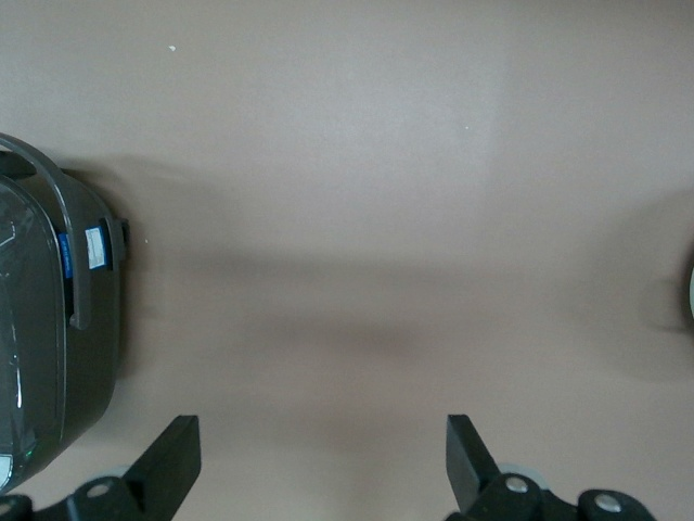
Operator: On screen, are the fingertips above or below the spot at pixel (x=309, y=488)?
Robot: In the camera image, the fingertips are above the spot at pixel (x=309, y=488).
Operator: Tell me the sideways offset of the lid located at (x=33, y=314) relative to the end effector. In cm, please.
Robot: It comes to 30.6 centimetres to the left.
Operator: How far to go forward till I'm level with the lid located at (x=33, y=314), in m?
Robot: The lid located at (x=33, y=314): 0.250 metres.
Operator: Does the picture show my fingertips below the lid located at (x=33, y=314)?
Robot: Yes.
